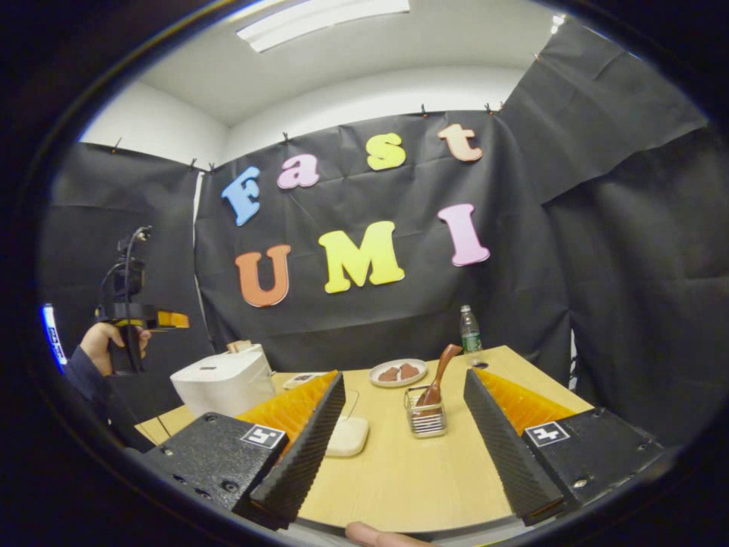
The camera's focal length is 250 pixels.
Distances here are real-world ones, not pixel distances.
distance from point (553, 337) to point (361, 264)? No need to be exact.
Roughly 98 cm.
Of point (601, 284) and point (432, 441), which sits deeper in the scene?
Point (601, 284).
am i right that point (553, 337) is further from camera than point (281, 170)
No.
